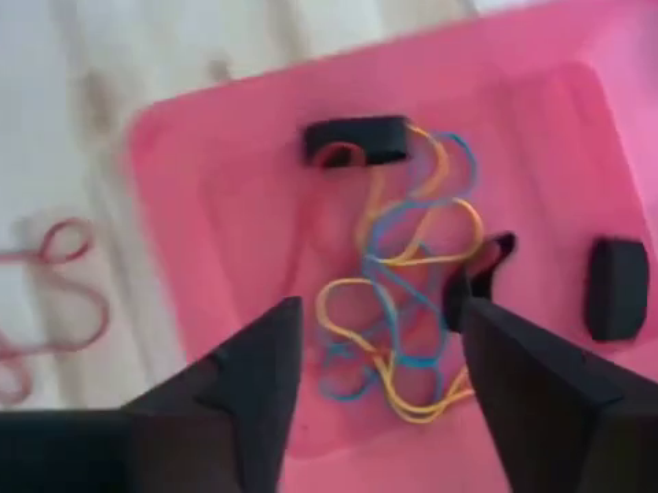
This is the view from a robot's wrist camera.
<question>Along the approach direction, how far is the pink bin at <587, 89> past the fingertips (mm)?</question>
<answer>That'd be 174 millimeters.</answer>
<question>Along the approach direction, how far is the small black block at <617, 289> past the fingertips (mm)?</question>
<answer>That'd be 110 millimeters.</answer>
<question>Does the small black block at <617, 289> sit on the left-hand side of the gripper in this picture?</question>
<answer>no</answer>
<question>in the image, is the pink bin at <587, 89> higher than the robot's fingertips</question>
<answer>Yes.</answer>
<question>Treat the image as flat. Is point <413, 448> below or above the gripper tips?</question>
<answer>In the image, point <413, 448> is below the gripper tips.</answer>
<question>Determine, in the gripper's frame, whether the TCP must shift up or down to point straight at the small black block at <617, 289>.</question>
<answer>You'd move down.</answer>
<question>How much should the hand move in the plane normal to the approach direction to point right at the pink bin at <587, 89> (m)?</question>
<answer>The gripper should go 0.126 meters to the right and 0.051 meters up.</answer>
